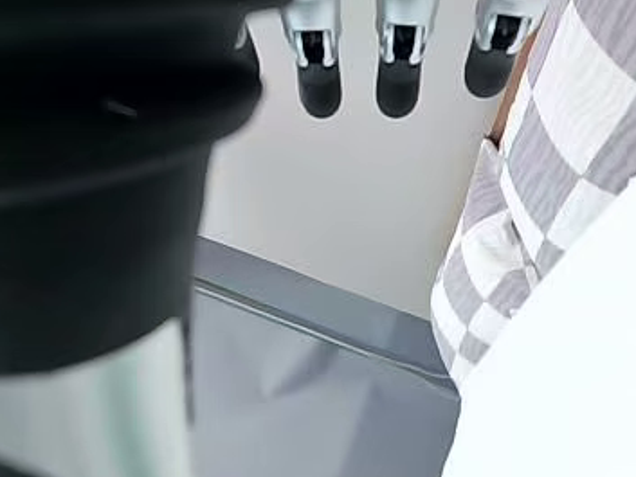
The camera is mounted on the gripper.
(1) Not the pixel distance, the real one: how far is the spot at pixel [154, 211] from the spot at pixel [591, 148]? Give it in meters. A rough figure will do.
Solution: 0.70 meters
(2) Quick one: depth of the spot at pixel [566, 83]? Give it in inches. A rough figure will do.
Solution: 27 inches
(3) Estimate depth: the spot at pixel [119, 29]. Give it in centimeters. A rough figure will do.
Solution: 5 centimeters
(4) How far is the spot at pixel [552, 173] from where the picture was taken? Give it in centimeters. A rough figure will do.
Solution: 74 centimeters
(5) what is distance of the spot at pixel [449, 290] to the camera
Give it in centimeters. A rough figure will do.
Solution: 107 centimeters
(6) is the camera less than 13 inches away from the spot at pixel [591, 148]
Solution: no
